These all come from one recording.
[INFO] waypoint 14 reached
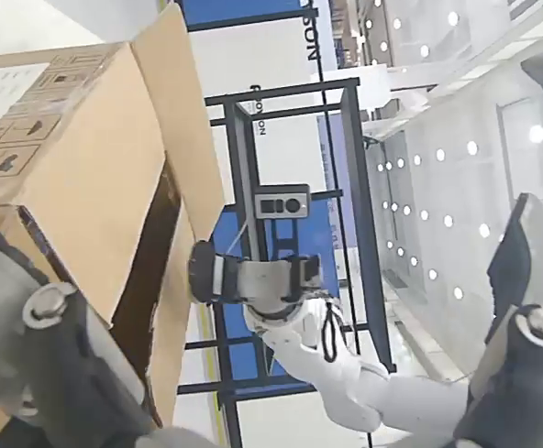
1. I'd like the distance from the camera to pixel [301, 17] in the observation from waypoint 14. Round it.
The estimated depth of pixel [301, 17] in the observation from waypoint 14 from the camera is 3.17 meters.
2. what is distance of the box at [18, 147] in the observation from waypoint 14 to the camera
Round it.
The distance between the lens and the box at [18, 147] in the observation from waypoint 14 is 0.26 meters.
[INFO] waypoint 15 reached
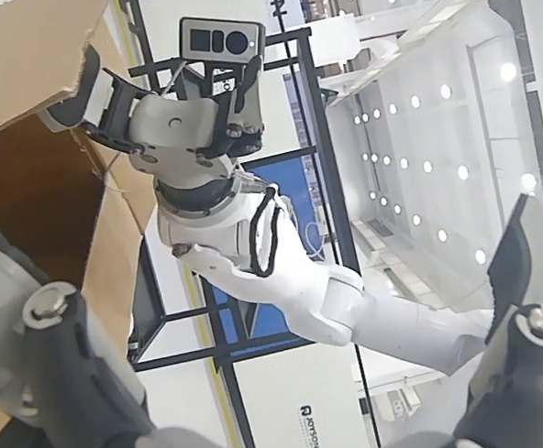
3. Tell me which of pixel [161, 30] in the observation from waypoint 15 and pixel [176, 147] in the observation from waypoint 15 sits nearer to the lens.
The nearer to the camera, of pixel [161, 30] in the observation from waypoint 15 and pixel [176, 147] in the observation from waypoint 15, is pixel [176, 147] in the observation from waypoint 15.
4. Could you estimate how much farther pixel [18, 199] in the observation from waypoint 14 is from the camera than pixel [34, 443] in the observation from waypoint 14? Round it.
With pixel [34, 443] in the observation from waypoint 14 set to zero depth, pixel [18, 199] in the observation from waypoint 14 sits at 0.14 meters.
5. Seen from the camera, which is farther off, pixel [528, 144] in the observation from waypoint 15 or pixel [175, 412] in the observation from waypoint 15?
Checking pixel [528, 144] in the observation from waypoint 15 against pixel [175, 412] in the observation from waypoint 15, the farther from the camera turns out to be pixel [528, 144] in the observation from waypoint 15.
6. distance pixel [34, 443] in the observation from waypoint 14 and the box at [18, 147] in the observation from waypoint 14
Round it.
The distance of pixel [34, 443] in the observation from waypoint 14 from the box at [18, 147] in the observation from waypoint 14 is about 0.22 meters.
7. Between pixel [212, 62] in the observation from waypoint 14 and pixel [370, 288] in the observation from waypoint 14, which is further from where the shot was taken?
Of pixel [370, 288] in the observation from waypoint 14 and pixel [212, 62] in the observation from waypoint 14, the one with the larger depth is pixel [212, 62] in the observation from waypoint 14.
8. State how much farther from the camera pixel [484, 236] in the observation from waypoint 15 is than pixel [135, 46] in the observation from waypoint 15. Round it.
Along the optical axis, pixel [484, 236] in the observation from waypoint 15 is offset behind pixel [135, 46] in the observation from waypoint 15 by 2.65 meters.
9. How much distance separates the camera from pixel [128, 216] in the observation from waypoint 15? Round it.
Pixel [128, 216] in the observation from waypoint 15 is at a depth of 0.54 meters.
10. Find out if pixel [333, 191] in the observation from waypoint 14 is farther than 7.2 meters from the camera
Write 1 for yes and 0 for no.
0
